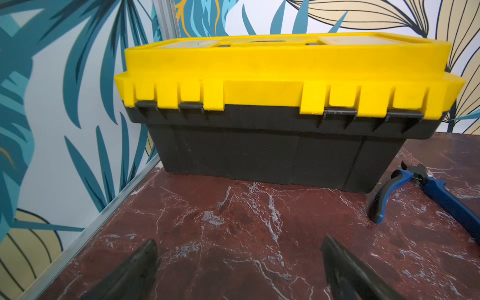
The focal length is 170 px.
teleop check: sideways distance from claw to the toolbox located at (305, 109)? 0.065 m right.
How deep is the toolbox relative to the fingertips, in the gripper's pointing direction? 0.100 m.
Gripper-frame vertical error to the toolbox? 0.046 m up.
